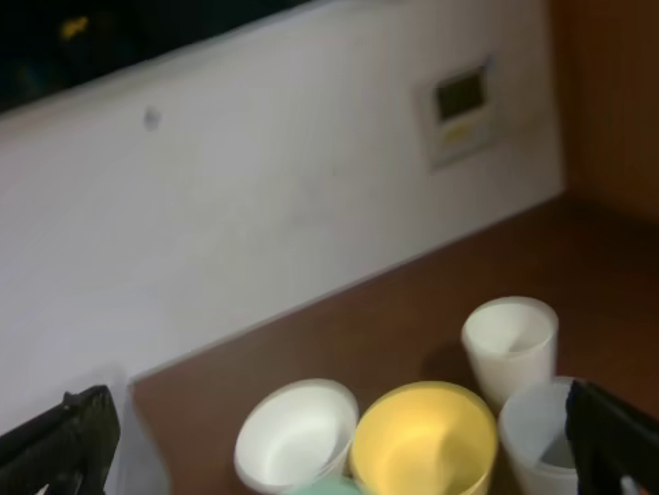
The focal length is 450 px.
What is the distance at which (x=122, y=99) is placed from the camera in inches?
20.92

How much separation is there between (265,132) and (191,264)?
21.1 centimetres

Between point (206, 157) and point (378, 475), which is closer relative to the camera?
point (378, 475)

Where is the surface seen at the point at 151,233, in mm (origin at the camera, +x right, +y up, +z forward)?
(-239, 19, 598)

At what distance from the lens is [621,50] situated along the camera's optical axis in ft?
1.83

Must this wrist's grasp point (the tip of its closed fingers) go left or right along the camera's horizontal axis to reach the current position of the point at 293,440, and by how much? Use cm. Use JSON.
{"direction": "left", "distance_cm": 3.7}

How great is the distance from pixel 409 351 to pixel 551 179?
1.331 ft

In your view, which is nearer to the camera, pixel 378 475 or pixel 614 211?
pixel 378 475

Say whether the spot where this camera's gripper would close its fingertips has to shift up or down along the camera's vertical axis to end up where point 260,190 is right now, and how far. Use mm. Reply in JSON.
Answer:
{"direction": "up", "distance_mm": 113}

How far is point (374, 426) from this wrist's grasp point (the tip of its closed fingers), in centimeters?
33.6

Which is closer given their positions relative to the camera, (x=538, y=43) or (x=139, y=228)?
(x=139, y=228)

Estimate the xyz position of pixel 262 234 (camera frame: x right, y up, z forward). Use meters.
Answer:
(-0.095, 0.019, 0.637)

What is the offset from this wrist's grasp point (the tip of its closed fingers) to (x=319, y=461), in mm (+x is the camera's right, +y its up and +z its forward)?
(-10, -173, 336)

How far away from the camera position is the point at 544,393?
329 millimetres

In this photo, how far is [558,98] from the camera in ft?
2.21

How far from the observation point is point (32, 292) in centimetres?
58.7

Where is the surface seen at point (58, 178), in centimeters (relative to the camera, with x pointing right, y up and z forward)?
(-33.4, 8.6, 54.6)

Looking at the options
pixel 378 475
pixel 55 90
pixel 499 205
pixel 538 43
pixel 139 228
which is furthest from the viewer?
pixel 499 205

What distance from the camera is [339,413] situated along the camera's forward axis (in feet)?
1.48

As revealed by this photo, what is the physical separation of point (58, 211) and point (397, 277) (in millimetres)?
473

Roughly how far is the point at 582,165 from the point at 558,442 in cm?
49.1

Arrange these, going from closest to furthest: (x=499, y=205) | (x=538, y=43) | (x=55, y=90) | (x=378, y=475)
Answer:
(x=378, y=475)
(x=55, y=90)
(x=538, y=43)
(x=499, y=205)

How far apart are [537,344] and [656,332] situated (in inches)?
5.51

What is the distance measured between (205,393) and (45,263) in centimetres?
26.9

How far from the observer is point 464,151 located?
66.7cm

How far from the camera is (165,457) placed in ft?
1.65

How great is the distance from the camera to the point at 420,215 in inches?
27.14
